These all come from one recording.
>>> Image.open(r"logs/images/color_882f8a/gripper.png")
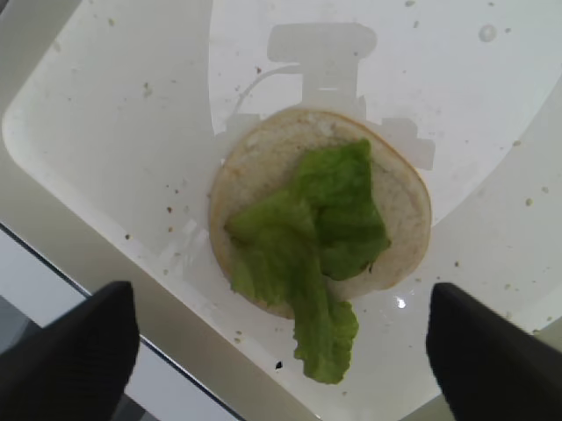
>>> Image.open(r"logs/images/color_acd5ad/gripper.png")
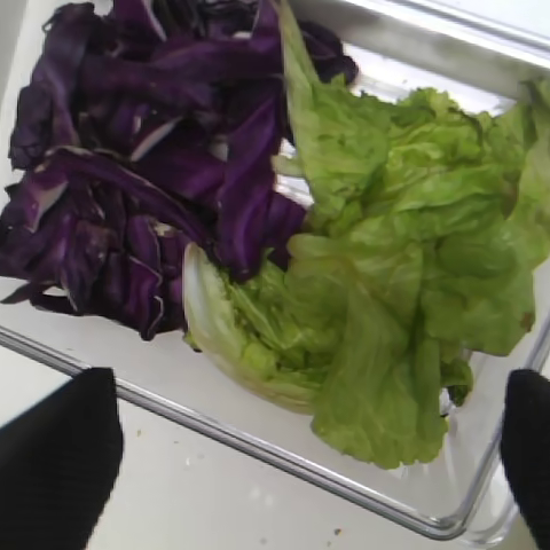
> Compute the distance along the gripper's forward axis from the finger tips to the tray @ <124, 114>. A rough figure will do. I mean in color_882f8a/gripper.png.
approximately 81 mm
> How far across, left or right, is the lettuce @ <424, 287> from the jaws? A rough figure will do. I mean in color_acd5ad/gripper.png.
right 34 mm
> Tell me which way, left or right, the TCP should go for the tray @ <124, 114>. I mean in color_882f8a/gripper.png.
left
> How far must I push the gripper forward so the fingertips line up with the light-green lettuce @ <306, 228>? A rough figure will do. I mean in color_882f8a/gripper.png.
approximately 40 mm
